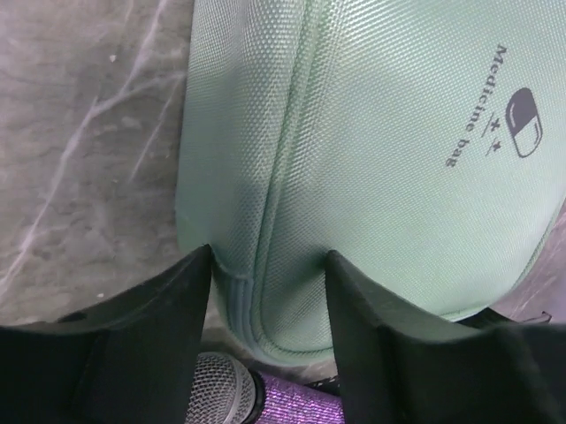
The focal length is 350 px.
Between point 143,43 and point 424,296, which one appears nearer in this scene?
point 143,43

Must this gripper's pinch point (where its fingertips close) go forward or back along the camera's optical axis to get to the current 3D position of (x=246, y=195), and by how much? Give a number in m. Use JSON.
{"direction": "back", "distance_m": 0.030}

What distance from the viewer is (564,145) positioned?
0.189 m

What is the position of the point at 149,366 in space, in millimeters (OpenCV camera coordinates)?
(-31, 36, 81)

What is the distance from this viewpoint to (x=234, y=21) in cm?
11.7

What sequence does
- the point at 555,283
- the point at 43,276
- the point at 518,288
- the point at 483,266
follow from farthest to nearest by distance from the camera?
the point at 555,283 > the point at 518,288 > the point at 483,266 > the point at 43,276

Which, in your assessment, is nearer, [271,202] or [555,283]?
[271,202]

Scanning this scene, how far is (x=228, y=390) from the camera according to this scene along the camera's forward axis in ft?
0.713

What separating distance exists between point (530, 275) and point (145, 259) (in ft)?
1.874

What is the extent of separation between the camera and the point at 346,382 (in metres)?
0.101

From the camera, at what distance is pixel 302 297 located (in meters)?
0.144

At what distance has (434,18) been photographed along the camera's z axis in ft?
0.406

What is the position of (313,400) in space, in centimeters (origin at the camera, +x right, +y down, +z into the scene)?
(2.7, 16.1, 29.6)

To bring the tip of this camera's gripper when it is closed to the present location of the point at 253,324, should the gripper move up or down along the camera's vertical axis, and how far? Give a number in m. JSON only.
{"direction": "down", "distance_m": 0.026}

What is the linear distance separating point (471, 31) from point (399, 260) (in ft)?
0.328

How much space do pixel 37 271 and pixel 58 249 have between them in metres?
0.015

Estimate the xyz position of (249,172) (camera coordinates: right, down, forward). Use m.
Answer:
(-0.011, -0.014, 0.117)

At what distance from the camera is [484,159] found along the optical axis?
16.4 centimetres

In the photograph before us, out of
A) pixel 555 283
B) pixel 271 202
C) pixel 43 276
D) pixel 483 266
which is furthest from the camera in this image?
pixel 555 283

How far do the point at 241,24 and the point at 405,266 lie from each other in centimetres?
12.8

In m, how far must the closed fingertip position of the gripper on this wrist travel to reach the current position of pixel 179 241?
0.073

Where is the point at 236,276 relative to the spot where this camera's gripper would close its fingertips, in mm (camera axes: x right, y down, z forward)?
(-11, 6, -21)

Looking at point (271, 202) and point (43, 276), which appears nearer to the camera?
point (271, 202)

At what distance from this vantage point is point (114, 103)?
161mm

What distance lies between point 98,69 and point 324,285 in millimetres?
138

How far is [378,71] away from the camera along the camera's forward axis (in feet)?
0.395

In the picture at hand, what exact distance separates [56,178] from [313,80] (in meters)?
0.129
